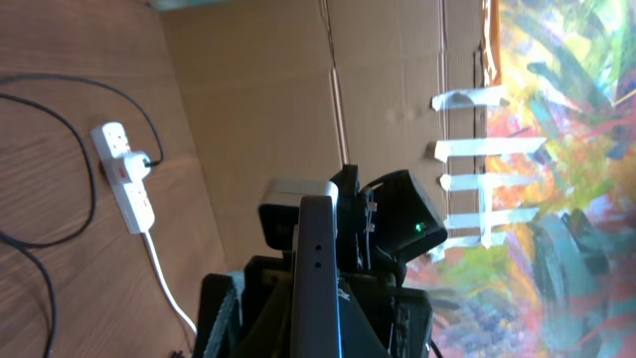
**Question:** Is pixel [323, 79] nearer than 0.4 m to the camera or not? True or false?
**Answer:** false

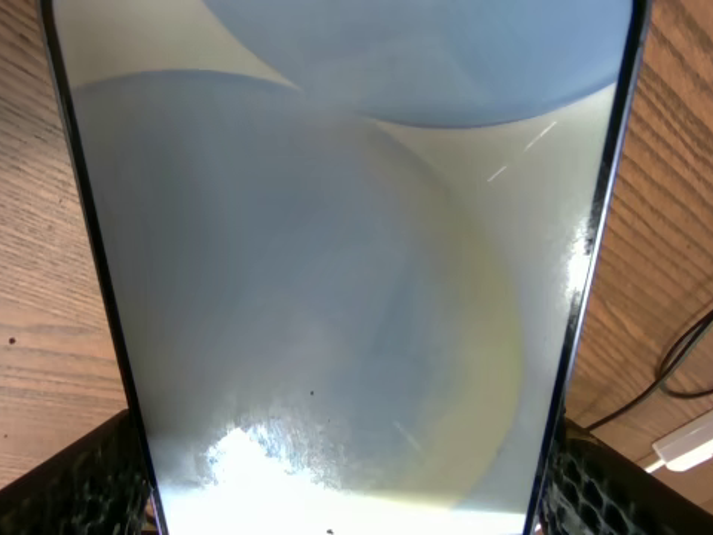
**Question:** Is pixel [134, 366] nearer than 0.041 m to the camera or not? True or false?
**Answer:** false

